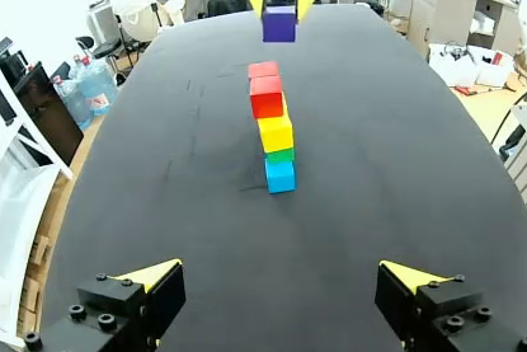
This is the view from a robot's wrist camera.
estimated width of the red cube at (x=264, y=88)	3.0 cm
